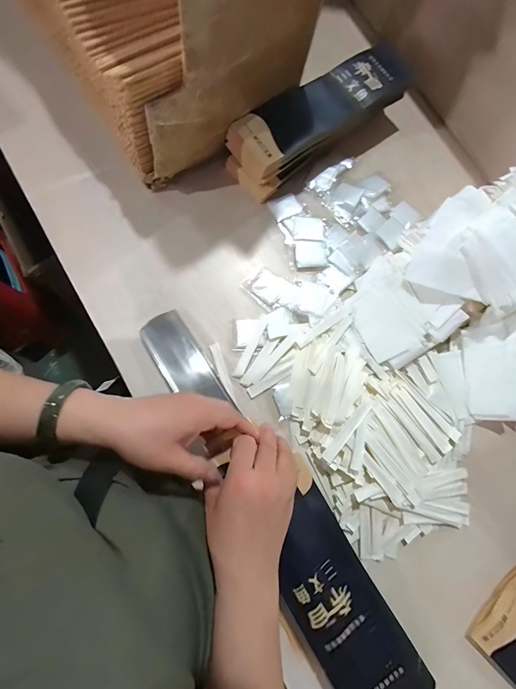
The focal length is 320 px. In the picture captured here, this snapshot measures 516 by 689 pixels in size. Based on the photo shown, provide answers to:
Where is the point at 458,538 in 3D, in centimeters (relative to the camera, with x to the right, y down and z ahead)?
(26.3, 25.4, 42.1)

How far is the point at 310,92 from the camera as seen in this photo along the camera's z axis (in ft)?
1.433

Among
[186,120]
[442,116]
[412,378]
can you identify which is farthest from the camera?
[442,116]

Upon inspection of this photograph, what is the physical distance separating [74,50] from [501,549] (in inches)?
30.12

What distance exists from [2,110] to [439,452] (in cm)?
94.6

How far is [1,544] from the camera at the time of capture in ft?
0.591

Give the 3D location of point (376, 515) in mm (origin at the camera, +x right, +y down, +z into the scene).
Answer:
(139, 201, 377)

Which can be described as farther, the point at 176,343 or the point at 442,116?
the point at 442,116

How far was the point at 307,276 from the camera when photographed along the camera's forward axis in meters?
0.442

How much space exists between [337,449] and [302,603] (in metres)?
0.156

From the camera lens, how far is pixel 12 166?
1.489 ft

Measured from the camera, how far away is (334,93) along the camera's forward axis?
0.439m

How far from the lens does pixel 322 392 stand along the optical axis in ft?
1.308

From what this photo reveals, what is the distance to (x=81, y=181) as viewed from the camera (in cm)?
45.5

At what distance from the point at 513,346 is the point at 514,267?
0.313 ft

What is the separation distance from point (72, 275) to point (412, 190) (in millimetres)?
535

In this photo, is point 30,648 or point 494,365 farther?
point 494,365

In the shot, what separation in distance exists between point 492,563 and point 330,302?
1.236 ft

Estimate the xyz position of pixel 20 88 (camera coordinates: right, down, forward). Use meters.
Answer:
(-0.443, -0.476, 0.598)

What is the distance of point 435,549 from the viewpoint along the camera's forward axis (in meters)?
0.424

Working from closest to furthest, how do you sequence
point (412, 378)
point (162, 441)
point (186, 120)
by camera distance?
point (162, 441)
point (186, 120)
point (412, 378)

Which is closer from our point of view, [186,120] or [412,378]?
[186,120]

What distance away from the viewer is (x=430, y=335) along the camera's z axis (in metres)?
0.417
